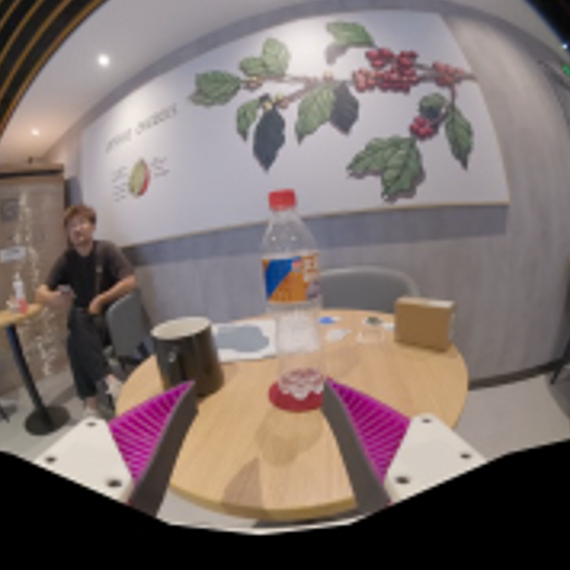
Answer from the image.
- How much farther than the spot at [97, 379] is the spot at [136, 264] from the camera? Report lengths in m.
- Roughly 0.62 m
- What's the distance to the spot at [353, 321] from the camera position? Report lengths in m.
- Roughly 0.59 m
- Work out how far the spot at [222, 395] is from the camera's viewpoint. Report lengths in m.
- Roughly 0.36 m
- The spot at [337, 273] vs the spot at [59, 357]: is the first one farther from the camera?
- No
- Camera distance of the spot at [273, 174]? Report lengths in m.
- Roughly 1.35 m
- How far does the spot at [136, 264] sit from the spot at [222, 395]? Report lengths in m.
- Roughly 1.84 m
